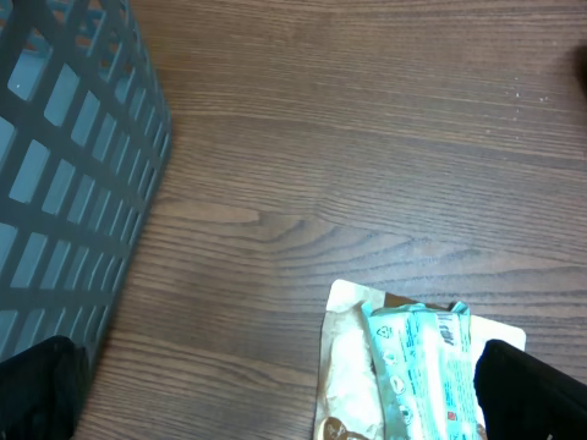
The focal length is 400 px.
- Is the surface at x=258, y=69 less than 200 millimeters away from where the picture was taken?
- No.
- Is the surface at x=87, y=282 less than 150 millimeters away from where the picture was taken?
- No.
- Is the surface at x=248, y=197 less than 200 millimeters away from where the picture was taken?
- No.
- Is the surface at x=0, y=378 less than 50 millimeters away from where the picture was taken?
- No.
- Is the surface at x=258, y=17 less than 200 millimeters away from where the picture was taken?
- No.
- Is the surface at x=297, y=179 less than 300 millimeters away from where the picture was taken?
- No.
